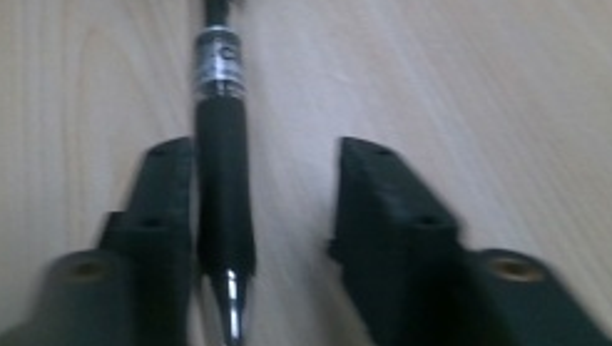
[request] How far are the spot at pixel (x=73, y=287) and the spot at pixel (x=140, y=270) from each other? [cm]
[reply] 1.1 centimetres
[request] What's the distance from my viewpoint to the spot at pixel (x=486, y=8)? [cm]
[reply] 14.6 centimetres
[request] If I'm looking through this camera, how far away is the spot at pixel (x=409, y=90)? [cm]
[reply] 13.3 centimetres
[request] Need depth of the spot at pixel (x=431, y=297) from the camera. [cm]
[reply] 7.2 centimetres
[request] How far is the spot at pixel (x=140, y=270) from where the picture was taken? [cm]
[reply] 6.9 centimetres
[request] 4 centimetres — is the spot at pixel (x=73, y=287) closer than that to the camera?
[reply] no
